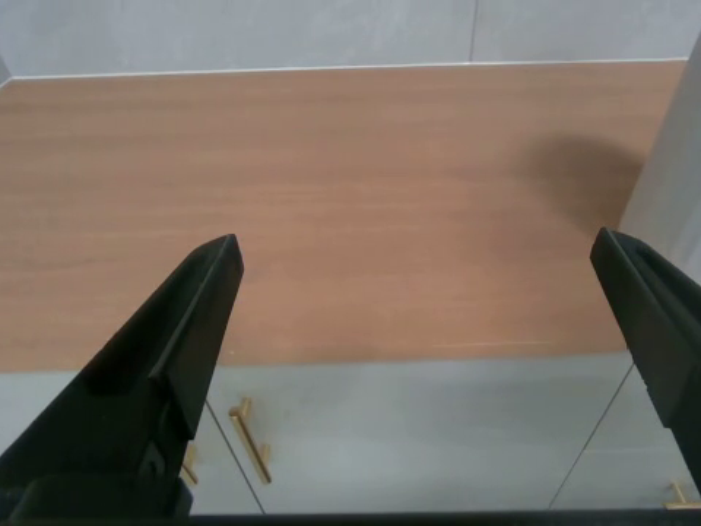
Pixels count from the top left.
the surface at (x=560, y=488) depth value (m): 0.639
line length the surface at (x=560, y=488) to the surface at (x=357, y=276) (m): 0.469
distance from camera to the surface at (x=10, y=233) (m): 0.510
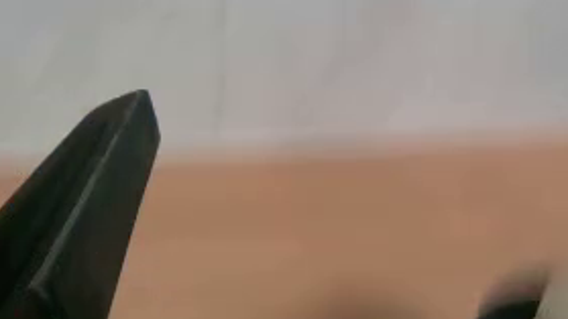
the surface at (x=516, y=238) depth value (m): 0.719
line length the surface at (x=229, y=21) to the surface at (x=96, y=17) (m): 0.132
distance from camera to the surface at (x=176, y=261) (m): 0.652
